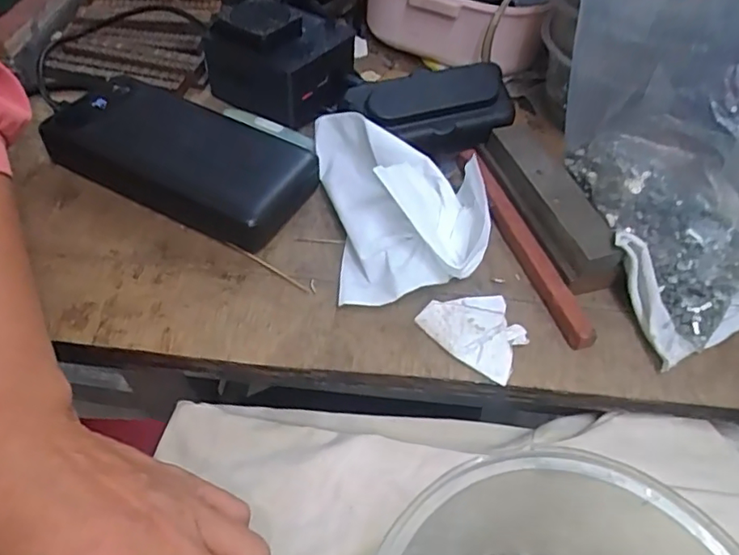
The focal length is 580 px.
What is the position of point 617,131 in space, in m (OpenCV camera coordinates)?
(0.143, -0.084, 0.332)

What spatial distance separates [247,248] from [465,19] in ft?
0.759

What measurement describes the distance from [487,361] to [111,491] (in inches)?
6.73

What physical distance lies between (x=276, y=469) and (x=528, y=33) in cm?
33.2

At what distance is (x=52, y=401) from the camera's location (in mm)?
232

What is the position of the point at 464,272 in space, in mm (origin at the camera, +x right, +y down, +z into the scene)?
(51, -3, 306)

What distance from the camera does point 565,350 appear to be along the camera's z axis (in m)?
0.295

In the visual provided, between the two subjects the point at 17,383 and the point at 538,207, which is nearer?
the point at 17,383

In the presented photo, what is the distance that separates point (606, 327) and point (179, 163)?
9.97 inches

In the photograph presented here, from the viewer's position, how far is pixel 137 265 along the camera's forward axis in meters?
0.308

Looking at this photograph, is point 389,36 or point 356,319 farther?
point 389,36

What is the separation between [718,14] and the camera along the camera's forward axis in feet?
0.910

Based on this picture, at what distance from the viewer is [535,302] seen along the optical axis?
31.2 cm

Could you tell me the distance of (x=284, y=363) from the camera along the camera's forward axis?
0.913 feet

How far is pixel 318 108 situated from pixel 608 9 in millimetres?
180

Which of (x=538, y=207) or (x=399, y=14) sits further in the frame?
(x=399, y=14)

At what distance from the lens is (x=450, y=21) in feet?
1.362

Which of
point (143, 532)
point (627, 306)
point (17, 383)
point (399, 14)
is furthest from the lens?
point (399, 14)

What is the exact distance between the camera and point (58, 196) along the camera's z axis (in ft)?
1.118

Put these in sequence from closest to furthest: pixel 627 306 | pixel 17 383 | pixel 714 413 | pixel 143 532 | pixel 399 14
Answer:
pixel 143 532 < pixel 17 383 < pixel 714 413 < pixel 627 306 < pixel 399 14

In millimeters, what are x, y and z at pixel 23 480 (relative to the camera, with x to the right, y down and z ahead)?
(-120, 70, 199)

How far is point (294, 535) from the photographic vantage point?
24.8 centimetres

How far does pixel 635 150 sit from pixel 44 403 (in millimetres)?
336
